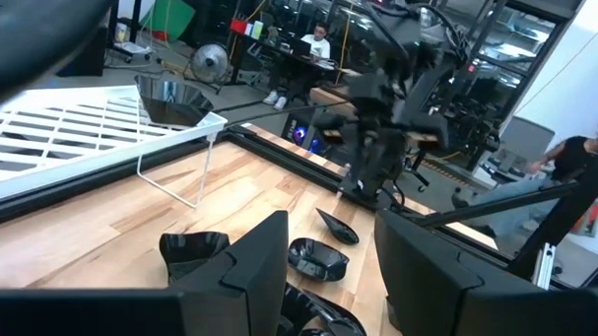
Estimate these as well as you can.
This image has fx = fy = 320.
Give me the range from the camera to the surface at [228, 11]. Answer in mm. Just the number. 4523
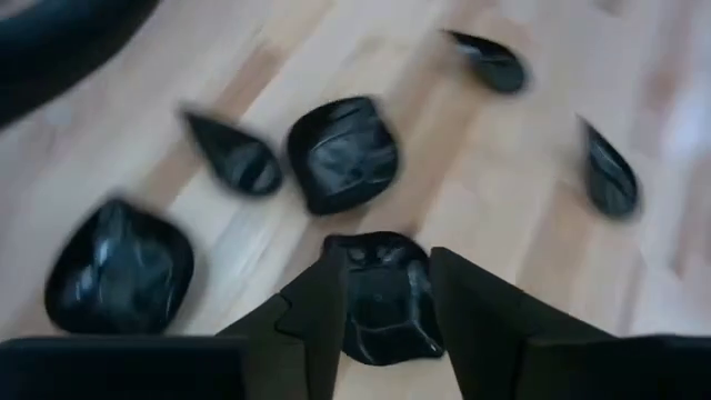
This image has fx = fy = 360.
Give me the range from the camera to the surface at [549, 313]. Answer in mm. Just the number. 66
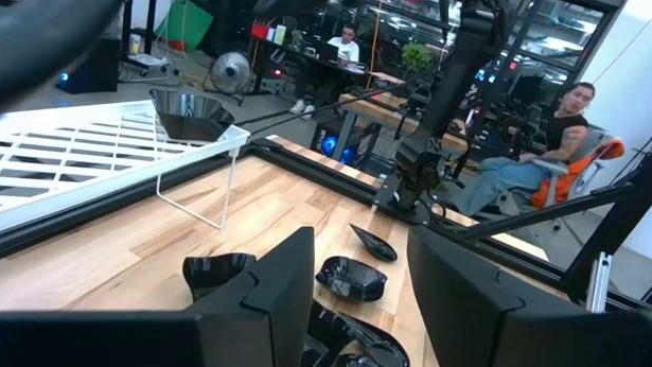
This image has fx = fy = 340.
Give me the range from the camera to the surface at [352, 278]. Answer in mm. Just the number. 464
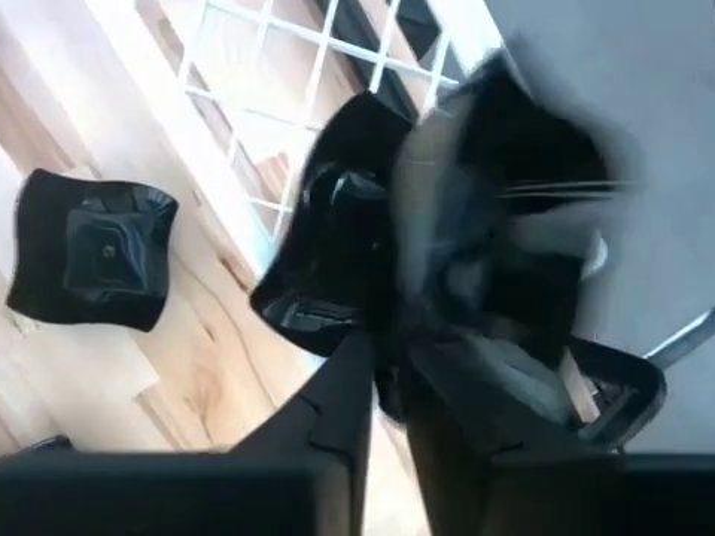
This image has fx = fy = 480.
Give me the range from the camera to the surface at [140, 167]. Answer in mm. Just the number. 313
